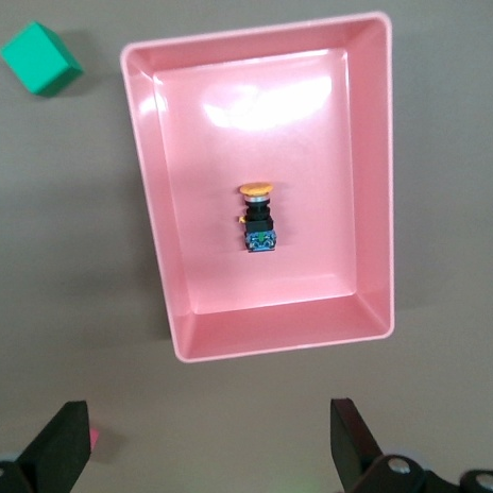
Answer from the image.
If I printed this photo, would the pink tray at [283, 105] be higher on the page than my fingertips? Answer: Yes
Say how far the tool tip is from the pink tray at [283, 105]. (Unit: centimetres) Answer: About 38.4 centimeters
